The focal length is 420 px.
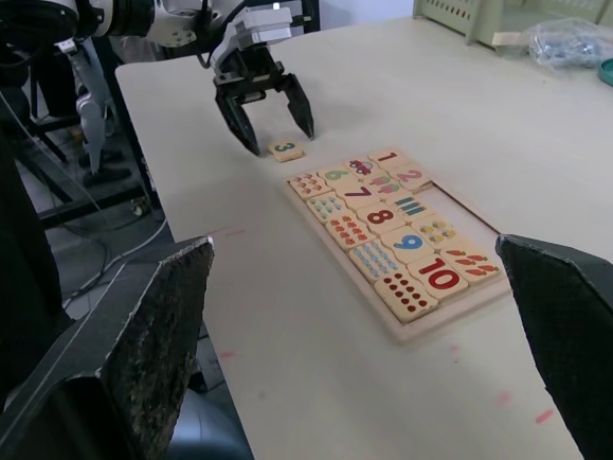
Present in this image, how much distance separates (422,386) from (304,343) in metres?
0.071

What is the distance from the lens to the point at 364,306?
26.3cm

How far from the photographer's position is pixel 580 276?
7.0 cm

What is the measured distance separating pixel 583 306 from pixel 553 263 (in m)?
0.011

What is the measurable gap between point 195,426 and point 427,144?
378 millimetres

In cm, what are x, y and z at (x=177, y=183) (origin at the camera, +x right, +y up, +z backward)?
(-12.5, 4.5, -39.8)

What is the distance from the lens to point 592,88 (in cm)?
50.5

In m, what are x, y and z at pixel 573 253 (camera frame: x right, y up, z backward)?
(0.051, -0.005, -0.076)

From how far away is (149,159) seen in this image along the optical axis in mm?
442

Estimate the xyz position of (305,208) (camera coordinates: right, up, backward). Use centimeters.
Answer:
(-0.1, 1.8, -34.8)

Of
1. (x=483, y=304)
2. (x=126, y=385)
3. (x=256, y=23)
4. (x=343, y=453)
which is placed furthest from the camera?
(x=256, y=23)

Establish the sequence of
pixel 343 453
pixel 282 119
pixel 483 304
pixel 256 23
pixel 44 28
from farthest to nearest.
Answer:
pixel 282 119 → pixel 256 23 → pixel 44 28 → pixel 483 304 → pixel 343 453

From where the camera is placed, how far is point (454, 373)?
8.76 inches

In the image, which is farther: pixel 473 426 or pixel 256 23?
pixel 256 23

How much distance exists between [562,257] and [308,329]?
0.633 ft

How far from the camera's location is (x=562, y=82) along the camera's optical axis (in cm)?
52.5

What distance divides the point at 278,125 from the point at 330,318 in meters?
0.286

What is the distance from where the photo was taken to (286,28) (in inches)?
15.39

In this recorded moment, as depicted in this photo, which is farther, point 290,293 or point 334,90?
point 334,90

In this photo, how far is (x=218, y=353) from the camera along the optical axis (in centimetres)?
24.5

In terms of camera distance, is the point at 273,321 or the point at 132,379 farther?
the point at 273,321

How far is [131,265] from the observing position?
0.076 metres
